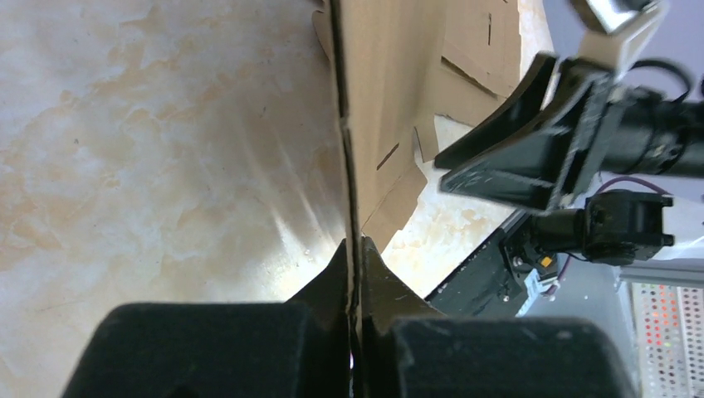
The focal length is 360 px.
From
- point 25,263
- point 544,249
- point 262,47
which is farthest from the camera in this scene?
point 544,249

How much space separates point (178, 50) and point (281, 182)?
0.378ft

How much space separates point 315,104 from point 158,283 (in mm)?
183

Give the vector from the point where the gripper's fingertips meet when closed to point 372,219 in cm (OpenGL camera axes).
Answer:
(1.3, 0.1, -17.1)

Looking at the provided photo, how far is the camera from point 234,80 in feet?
0.867

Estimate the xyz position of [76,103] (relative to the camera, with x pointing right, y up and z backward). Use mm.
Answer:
(-162, 55, -205)

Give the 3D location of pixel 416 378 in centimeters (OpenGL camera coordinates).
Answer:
(0.5, -1.6, -3.1)

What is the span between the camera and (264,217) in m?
0.273

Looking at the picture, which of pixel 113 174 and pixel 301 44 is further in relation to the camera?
pixel 301 44

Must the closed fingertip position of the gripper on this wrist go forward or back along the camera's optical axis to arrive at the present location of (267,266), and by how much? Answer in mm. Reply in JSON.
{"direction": "forward", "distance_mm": 123}

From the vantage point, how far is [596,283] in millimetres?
667

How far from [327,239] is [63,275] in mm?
177

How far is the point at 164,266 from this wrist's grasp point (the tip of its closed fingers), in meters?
0.149

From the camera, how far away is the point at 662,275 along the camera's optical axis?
72.8 cm

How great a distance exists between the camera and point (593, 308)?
650 millimetres

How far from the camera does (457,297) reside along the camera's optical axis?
0.410 meters

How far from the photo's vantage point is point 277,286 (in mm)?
276

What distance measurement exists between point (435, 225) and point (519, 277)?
178 mm

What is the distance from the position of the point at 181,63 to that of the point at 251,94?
5.1 cm

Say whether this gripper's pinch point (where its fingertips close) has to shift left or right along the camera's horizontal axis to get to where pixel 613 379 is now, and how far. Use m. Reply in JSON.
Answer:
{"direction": "right", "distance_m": 0.022}

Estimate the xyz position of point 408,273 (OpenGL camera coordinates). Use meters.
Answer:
(0.052, -0.076, -0.367)

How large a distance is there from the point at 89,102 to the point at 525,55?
569 mm

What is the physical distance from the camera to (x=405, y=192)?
1.166 feet

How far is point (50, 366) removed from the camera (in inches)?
7.52

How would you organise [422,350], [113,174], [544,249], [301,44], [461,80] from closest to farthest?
[422,350] < [113,174] < [301,44] < [461,80] < [544,249]

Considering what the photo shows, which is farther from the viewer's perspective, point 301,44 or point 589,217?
point 589,217
